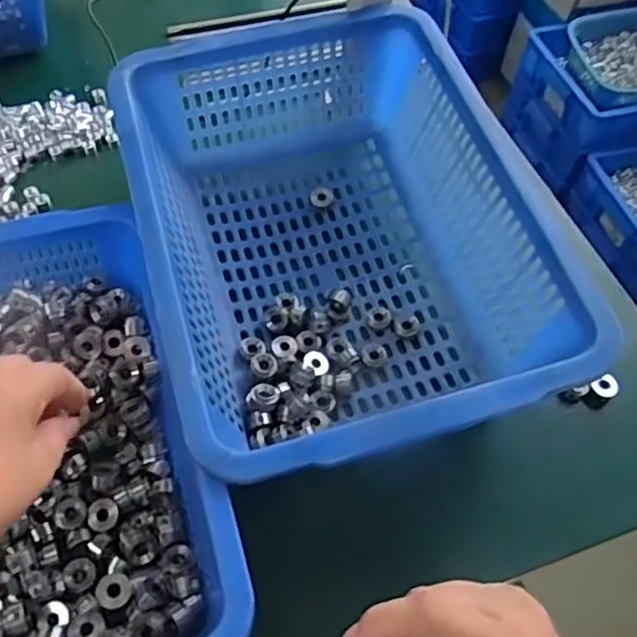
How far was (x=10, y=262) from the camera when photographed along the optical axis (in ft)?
1.590

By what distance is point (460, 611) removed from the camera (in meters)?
0.297

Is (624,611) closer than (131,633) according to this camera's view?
No

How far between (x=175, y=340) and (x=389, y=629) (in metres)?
0.204

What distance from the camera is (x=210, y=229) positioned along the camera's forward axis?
57.4 centimetres

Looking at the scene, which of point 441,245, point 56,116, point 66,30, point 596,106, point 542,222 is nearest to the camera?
point 542,222

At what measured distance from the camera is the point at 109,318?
1.525ft

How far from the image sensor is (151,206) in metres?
0.449

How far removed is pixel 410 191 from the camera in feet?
1.931

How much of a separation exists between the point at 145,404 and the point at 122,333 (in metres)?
0.055

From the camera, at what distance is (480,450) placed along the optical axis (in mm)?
556

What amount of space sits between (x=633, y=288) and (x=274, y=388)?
1.200 m

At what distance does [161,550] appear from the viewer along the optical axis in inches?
16.32

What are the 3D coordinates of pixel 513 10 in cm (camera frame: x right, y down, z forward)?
(55.9, -88.3, 188.7)

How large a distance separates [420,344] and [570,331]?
126mm

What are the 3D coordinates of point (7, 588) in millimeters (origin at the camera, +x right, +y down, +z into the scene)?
(-181, 156, 392)

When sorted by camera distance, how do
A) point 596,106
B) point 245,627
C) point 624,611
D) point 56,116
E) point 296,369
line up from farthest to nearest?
point 596,106 → point 624,611 → point 56,116 → point 296,369 → point 245,627

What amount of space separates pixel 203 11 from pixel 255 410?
511 millimetres

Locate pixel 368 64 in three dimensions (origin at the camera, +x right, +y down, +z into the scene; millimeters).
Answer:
(44, -225, 580)

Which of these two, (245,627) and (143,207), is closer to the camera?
(245,627)

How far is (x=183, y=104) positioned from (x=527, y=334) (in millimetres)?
335

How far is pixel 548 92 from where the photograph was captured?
5.253 feet

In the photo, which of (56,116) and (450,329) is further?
(56,116)
